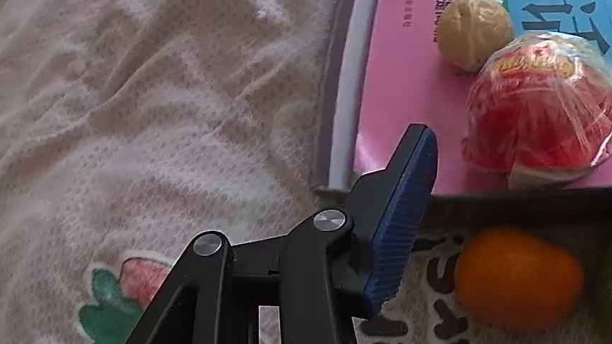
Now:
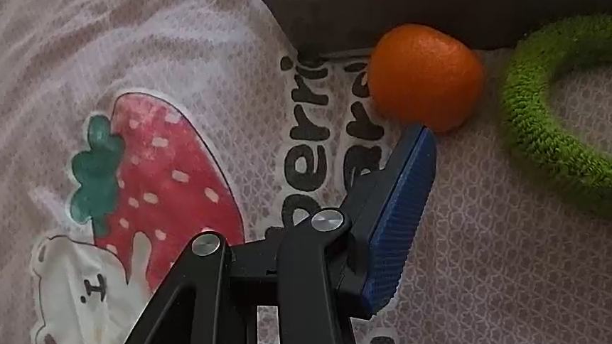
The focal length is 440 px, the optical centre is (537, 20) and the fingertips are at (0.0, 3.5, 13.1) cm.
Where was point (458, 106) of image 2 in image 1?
[564, 313]
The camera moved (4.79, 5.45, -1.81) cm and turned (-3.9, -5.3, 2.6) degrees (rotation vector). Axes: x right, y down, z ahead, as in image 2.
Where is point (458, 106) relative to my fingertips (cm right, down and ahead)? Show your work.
Same point in image 1: (564, 313)
Lens distortion: too large to triangulate
Depth by eye ≈ 13.7 cm
Right of the camera = (x − centre x) × depth / focal length = (458 − 537) × 13.7 / 440 = -2.5 cm
Down from the camera = (y − centre y) × depth / focal length = (106 − 20) × 13.7 / 440 = 2.7 cm
Offset = (right, down, depth) − fingertips = (-2.5, 2.7, 13.7) − (0.0, 3.5, 13.1) = (-2.5, -0.8, 0.6) cm
Between the fingers? maybe
